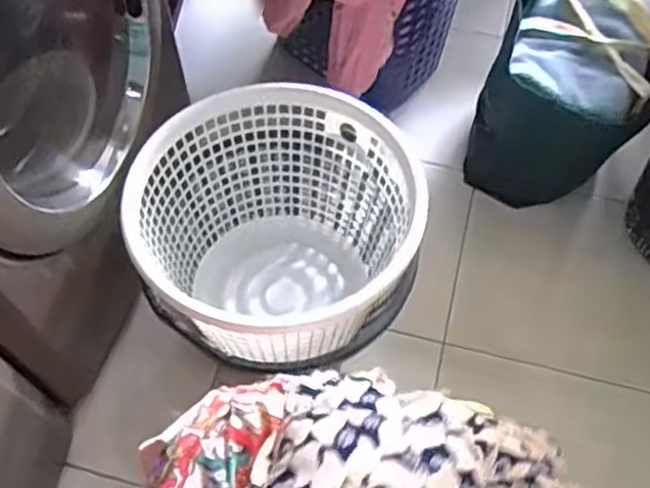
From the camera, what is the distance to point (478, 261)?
138.7 cm

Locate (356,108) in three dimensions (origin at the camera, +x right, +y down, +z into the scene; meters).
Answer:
(0.048, -0.214, 1.137)

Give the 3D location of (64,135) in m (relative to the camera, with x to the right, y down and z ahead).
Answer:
(-0.400, -0.166, 1.063)

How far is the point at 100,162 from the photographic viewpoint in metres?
1.10

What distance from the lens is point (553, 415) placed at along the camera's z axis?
1.23 meters

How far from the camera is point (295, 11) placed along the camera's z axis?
1260 mm

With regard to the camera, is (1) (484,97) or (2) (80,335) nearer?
(2) (80,335)

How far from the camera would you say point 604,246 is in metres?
1.39

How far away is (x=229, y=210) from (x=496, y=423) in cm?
65.6

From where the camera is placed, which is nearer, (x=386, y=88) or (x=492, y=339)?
(x=492, y=339)

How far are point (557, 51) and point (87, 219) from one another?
34.21 inches

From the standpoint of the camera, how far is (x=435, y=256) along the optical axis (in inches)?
55.49

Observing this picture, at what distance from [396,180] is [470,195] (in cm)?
39.2

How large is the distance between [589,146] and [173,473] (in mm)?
987

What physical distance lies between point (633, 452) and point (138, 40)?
107.3 cm

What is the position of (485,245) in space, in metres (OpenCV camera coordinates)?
(0.312, 0.004, 1.398)

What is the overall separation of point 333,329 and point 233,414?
320 mm

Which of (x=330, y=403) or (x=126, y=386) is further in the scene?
(x=126, y=386)

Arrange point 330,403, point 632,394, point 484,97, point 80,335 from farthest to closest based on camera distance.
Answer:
1. point 484,97
2. point 632,394
3. point 80,335
4. point 330,403

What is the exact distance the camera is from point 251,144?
1222mm

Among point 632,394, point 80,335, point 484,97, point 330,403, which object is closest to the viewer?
point 330,403

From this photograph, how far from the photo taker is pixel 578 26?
1303 millimetres

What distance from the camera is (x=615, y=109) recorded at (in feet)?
4.08
